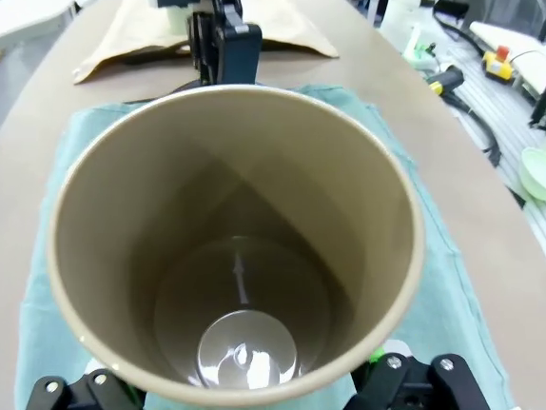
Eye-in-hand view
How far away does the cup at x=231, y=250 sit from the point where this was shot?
16.6 cm.
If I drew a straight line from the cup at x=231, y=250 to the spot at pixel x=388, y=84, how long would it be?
36.5 cm.
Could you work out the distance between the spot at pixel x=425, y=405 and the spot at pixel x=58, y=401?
11.0 cm.
